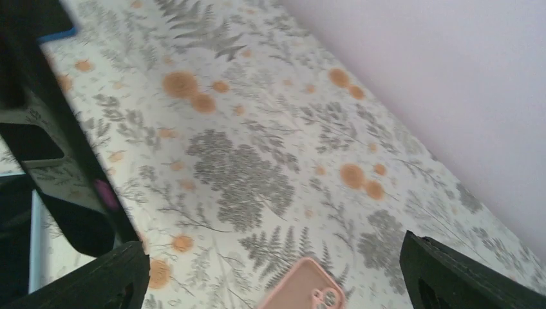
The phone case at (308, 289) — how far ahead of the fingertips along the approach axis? 15.8 centimeters
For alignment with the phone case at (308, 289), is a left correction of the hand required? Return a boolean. false
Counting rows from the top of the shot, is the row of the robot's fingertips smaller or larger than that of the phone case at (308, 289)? smaller
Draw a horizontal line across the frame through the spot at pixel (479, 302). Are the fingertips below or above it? above
